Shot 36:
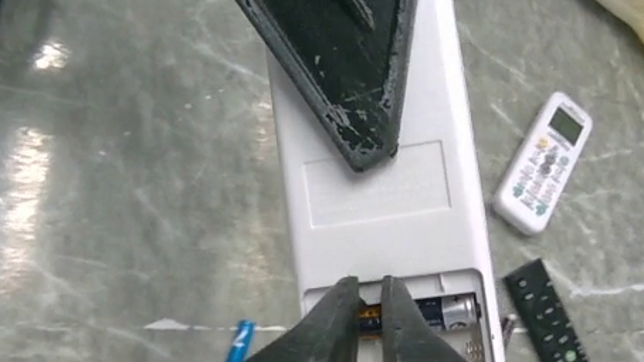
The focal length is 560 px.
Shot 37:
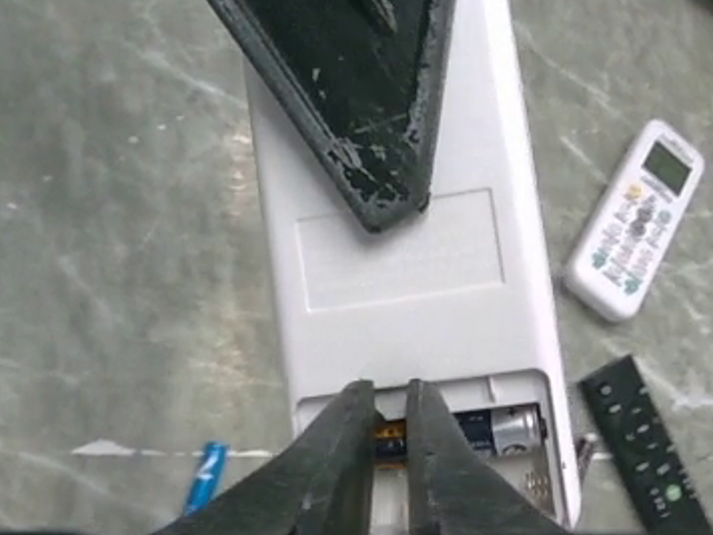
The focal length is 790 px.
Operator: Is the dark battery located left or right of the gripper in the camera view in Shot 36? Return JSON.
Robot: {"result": "right"}
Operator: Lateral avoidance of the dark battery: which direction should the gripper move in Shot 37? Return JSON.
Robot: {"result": "left"}
